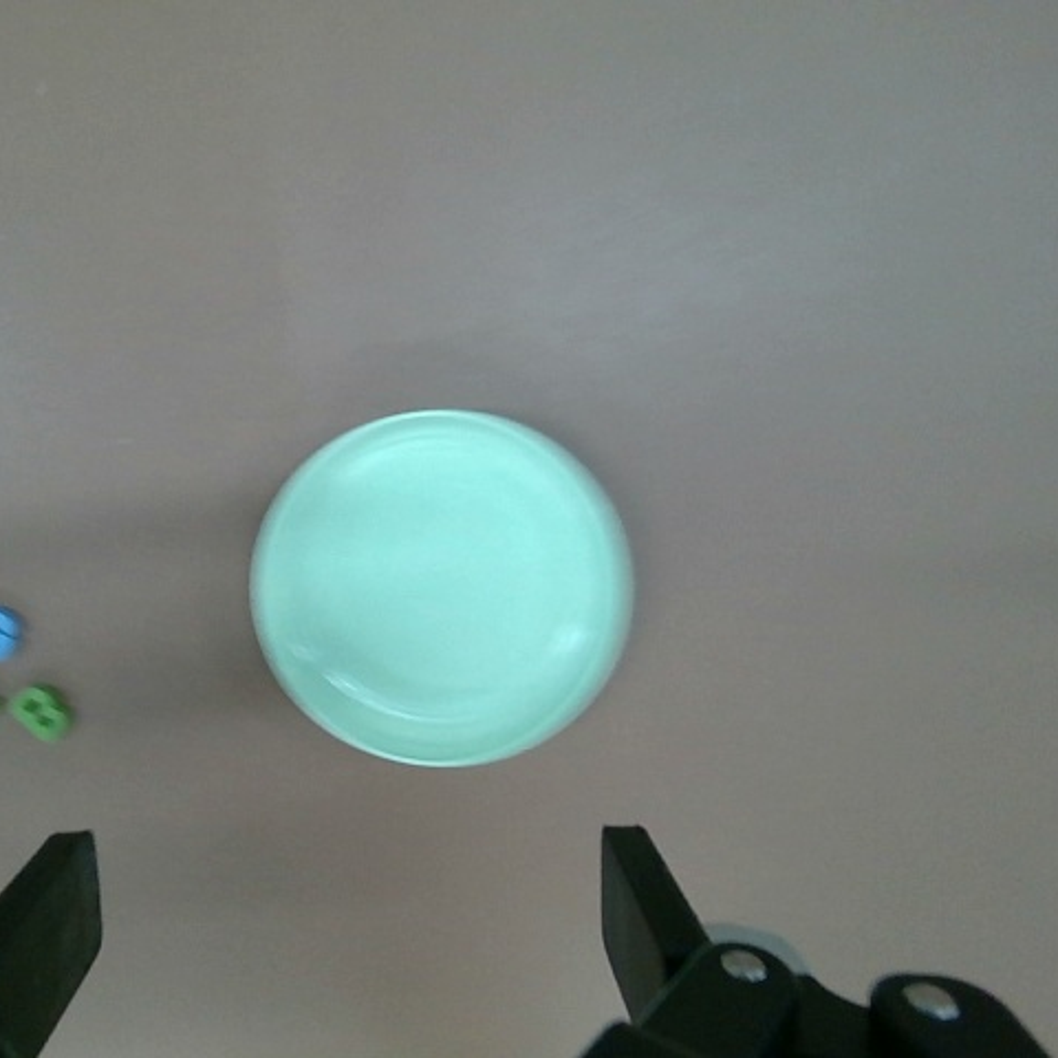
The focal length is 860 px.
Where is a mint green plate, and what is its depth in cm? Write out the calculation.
Position in the image: (441, 571)
Edges: (252, 588), (631, 588)
Apparent size = 631 - 252 = 379 px
Actual size ~ 20.4 cm
Distance = focal length * actual size / apparent size = 860 * 20.4 / 379 = 46.3 cm
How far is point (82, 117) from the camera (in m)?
0.454
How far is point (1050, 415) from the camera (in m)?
0.450
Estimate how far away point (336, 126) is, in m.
0.448
